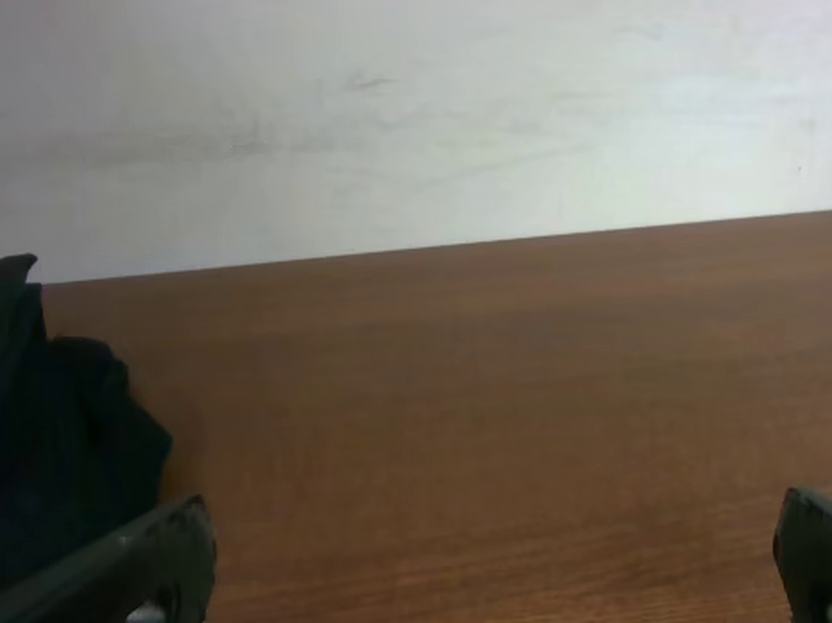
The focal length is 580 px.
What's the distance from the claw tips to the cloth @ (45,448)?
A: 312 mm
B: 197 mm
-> A
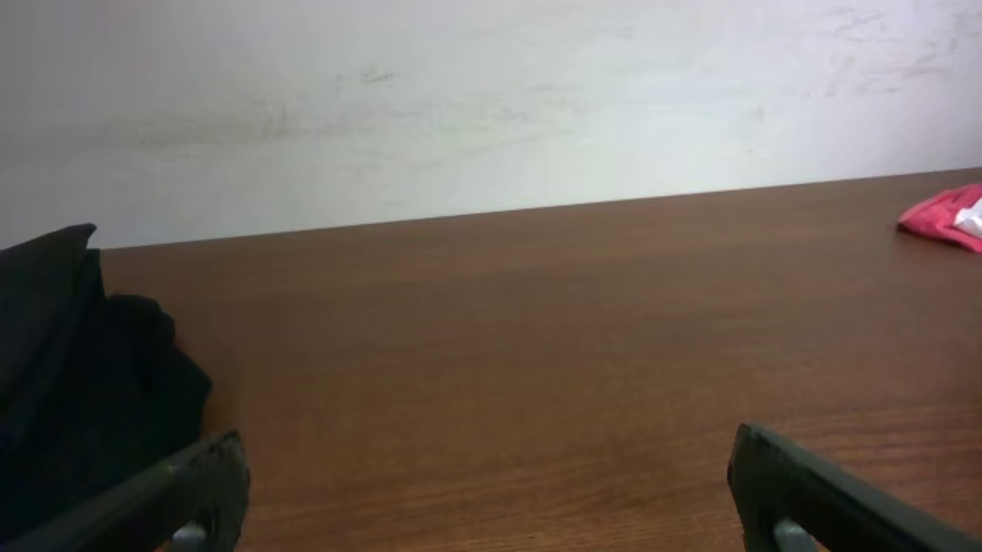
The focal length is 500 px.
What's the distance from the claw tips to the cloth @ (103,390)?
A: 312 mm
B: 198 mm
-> A
